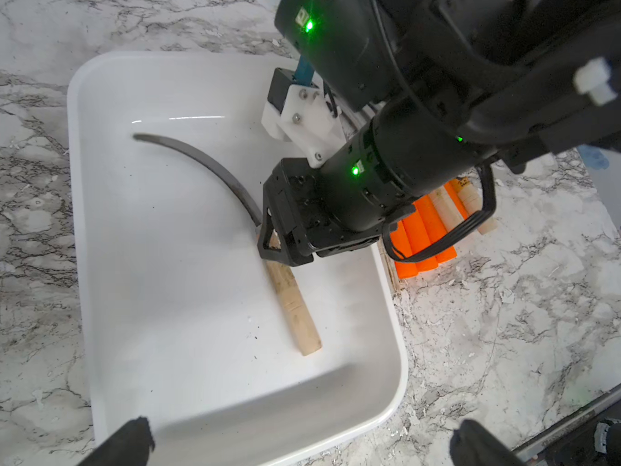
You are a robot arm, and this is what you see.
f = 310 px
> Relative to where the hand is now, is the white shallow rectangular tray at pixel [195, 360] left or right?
left
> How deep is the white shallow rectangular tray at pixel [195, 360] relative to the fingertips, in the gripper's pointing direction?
159 mm
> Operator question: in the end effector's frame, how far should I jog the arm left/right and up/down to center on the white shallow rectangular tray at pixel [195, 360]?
left by 95 mm and down by 127 mm
